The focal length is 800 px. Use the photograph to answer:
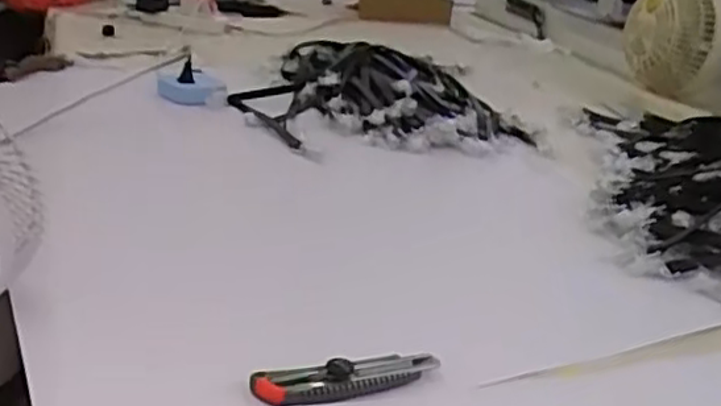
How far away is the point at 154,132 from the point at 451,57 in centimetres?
92.9

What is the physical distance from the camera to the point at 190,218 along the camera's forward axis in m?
1.364

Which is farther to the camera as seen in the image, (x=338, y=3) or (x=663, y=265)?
(x=338, y=3)

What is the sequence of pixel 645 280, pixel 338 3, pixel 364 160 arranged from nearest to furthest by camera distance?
pixel 645 280
pixel 364 160
pixel 338 3

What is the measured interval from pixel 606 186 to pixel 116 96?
2.479 feet

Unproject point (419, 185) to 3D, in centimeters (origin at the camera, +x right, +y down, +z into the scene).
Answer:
(9.2, -2.8, 123.6)

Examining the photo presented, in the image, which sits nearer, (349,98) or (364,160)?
(364,160)

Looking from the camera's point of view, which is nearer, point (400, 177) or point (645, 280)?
point (645, 280)

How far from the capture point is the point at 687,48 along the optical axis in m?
1.405

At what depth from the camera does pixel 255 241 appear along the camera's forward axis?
1382 mm

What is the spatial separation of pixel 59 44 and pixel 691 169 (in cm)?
152.4

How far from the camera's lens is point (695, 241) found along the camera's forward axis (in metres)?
0.886

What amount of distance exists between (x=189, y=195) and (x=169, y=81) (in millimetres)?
194

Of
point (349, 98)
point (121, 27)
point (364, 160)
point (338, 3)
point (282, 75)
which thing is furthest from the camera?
point (338, 3)

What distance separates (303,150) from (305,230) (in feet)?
0.645

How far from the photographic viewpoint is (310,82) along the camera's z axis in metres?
1.381

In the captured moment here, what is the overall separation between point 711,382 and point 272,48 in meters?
1.384

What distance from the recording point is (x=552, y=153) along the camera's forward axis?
48.12 inches

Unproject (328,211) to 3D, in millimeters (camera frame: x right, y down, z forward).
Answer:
(-50, 14, 1276)

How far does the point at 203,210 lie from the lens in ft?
4.423

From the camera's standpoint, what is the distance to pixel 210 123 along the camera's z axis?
49.65 inches

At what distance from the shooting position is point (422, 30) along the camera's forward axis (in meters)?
2.032

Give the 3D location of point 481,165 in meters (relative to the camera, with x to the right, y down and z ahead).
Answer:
(0.186, -0.057, 1.211)
